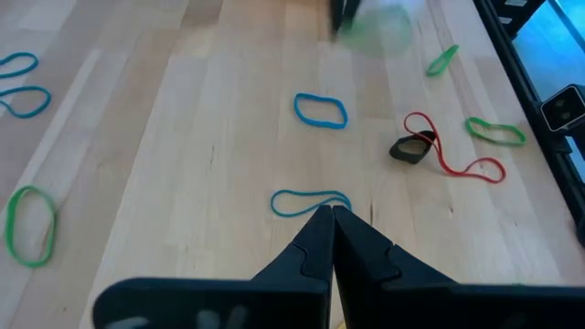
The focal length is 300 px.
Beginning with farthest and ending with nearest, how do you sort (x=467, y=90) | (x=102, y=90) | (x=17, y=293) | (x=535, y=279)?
(x=467, y=90)
(x=102, y=90)
(x=535, y=279)
(x=17, y=293)

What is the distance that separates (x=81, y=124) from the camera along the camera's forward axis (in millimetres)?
304

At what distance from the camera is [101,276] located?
0.239 meters

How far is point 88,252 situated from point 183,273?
82 mm

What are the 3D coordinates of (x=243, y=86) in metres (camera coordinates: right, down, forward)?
(-0.062, -0.098, 0.355)

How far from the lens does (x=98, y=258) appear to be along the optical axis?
245 mm

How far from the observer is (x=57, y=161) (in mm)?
282

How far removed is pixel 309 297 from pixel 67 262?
287 mm

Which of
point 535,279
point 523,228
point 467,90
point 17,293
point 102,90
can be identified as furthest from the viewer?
point 467,90

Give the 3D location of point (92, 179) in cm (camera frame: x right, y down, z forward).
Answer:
(-19.1, 1.1, 27.7)

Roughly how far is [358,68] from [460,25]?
22.1 centimetres

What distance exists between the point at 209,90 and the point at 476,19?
1.488ft

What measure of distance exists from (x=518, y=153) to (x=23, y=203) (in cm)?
52.4

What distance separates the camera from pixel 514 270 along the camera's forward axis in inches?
11.16

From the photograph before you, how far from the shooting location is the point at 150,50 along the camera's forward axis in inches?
14.41

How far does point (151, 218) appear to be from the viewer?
26.6cm

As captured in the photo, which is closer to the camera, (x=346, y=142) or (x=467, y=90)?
(x=346, y=142)

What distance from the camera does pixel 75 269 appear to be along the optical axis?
23.9cm

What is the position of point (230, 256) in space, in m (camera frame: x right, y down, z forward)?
(-0.056, 0.078, 0.259)

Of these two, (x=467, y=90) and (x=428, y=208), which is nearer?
(x=428, y=208)

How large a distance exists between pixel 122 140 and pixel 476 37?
0.523 meters

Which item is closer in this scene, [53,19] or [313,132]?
[313,132]

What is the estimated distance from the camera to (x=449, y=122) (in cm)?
36.7
